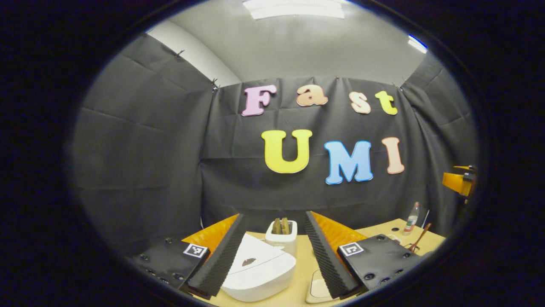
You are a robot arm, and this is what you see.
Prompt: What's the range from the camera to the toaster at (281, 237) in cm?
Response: The depth is 44.1 cm.

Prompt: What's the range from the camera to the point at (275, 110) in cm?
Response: The depth is 98.9 cm.

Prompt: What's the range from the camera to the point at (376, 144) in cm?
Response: The depth is 79.0 cm.

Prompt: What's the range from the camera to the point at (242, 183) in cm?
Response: The depth is 90.1 cm.

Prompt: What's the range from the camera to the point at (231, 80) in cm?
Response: The depth is 239.4 cm.

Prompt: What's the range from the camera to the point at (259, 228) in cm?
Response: The depth is 82.6 cm.

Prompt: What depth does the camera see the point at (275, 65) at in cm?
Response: Close to 222.0 cm.

